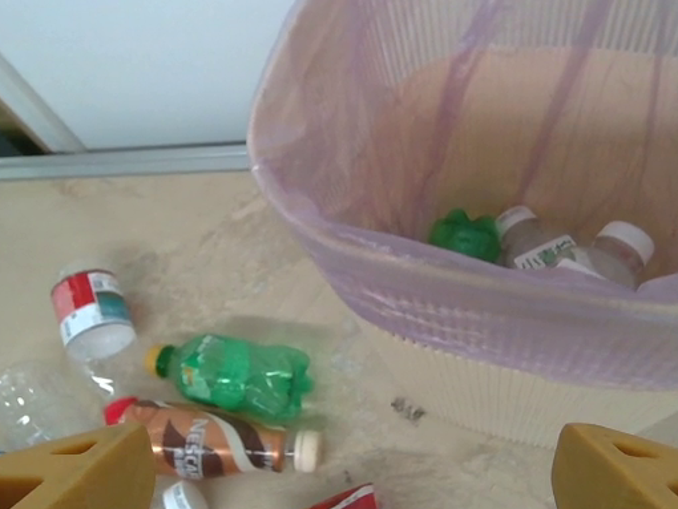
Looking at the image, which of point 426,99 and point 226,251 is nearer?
point 426,99

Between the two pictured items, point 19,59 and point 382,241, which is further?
point 19,59

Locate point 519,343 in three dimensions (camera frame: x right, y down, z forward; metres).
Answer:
(0.067, 0.033, 0.192)

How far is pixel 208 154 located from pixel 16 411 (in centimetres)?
35.1

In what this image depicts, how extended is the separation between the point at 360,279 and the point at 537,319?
6.2 centimetres

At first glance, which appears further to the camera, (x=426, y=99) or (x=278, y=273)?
(x=278, y=273)

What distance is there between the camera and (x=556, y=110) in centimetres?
38.3

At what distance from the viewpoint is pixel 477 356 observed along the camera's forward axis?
225 millimetres

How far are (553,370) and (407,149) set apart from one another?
0.237 meters

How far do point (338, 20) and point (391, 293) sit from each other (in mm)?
165

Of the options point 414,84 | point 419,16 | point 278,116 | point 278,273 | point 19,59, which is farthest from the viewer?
point 19,59

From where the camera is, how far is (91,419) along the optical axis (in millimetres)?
481

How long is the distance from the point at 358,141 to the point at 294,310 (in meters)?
0.232

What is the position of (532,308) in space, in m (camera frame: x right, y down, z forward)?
(0.059, 0.016, 0.157)

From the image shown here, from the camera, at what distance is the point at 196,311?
541 mm

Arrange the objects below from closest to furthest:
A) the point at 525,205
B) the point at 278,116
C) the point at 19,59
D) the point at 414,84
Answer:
1. the point at 278,116
2. the point at 414,84
3. the point at 525,205
4. the point at 19,59

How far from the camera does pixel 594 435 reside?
83 mm

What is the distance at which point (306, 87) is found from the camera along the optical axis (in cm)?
25.8

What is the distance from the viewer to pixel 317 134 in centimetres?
27.1

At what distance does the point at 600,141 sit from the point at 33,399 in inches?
20.69

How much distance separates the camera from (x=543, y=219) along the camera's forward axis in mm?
471

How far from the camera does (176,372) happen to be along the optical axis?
0.456 metres

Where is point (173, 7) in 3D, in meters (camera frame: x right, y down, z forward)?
(-0.180, -0.269, 0.572)
